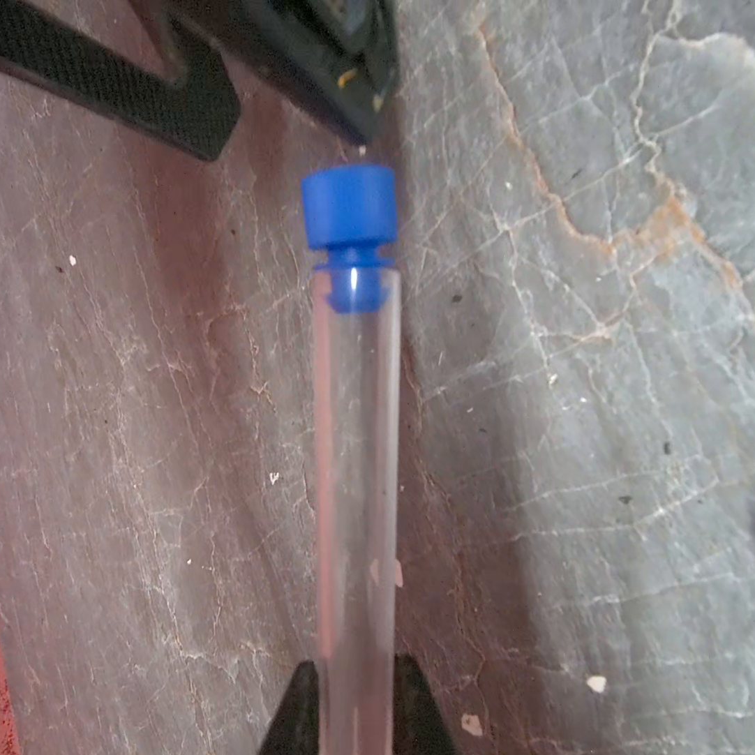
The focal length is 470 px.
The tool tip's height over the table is 6 cm.
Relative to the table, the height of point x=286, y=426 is 0 cm.
